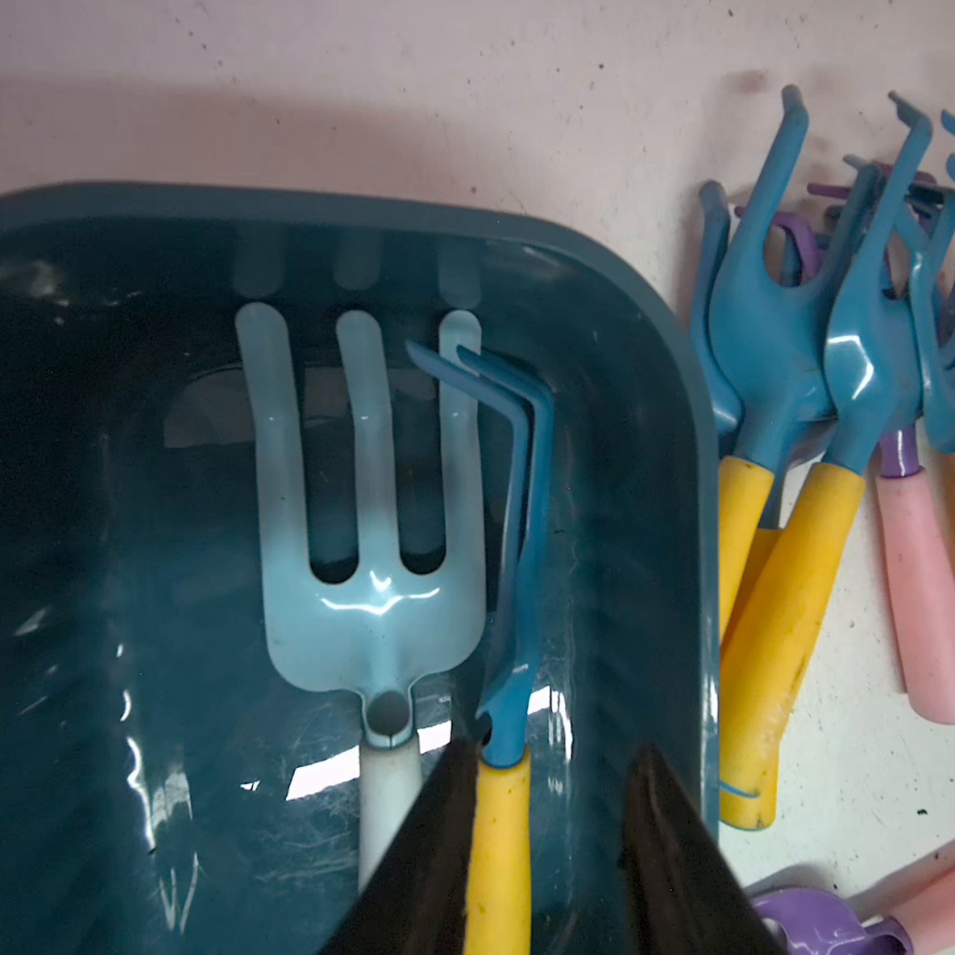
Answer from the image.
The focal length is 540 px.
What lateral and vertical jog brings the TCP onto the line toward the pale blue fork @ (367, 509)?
Left 5.1 cm, up 0.9 cm
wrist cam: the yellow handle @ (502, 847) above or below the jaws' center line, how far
Down 7.7 cm
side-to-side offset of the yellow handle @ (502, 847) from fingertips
Left 1.3 cm
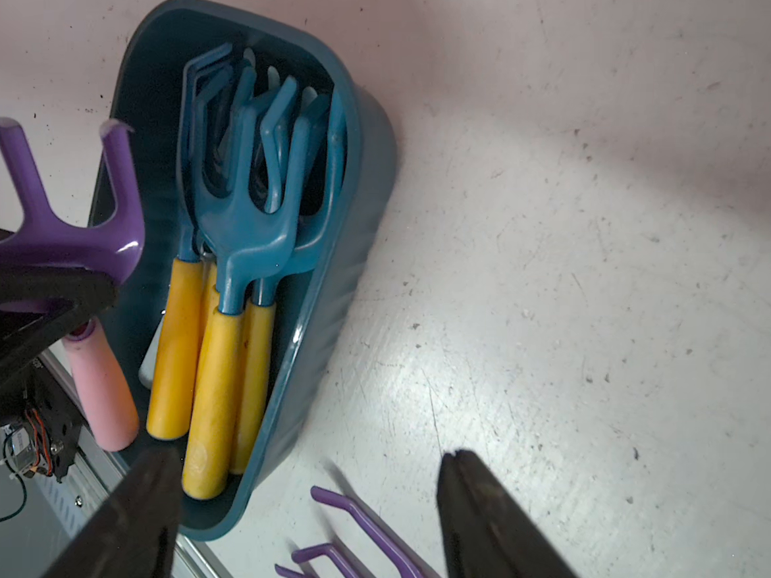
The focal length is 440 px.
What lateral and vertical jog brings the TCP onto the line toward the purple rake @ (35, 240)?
Left 11.6 cm, up 0.2 cm
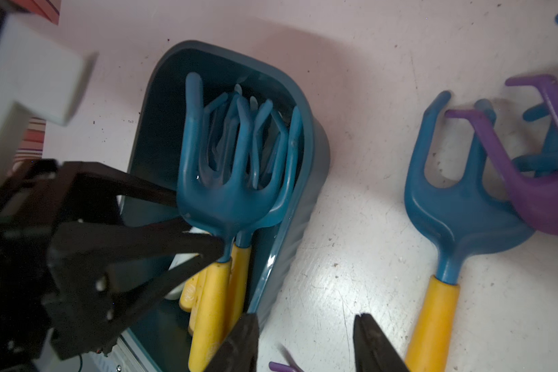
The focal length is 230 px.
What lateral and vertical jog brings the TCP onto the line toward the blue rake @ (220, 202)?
Left 6.9 cm, up 0.9 cm
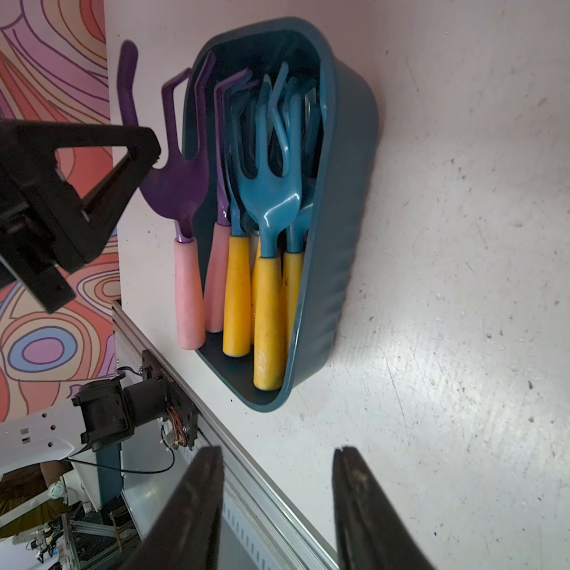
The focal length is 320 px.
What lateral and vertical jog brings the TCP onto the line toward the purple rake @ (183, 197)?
Left 7.9 cm, up 3.4 cm
